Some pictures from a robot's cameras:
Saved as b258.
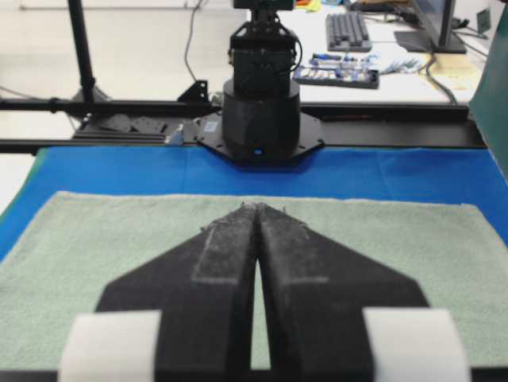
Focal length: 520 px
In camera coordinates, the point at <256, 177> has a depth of 28.5 inches.
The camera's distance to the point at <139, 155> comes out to 30.8 inches.
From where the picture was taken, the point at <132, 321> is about 3.1 inches away.
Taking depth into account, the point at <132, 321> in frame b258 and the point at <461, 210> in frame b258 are 25.5 inches apart.
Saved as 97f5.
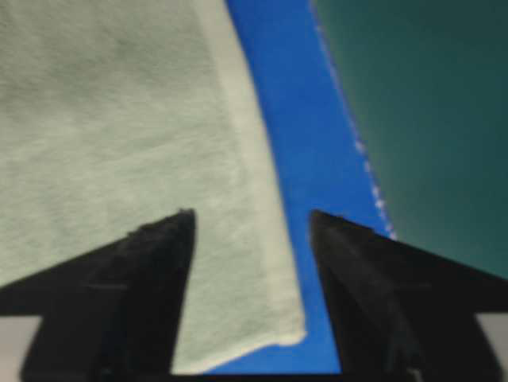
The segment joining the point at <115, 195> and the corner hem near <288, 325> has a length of 5.1 inches.
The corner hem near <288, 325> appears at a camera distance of 12.4 inches.
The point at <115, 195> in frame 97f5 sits 11.1 inches from the camera.
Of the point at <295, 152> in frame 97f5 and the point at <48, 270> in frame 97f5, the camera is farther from the point at <295, 152> in frame 97f5.
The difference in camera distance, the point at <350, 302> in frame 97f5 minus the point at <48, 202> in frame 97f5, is -5.7 inches.
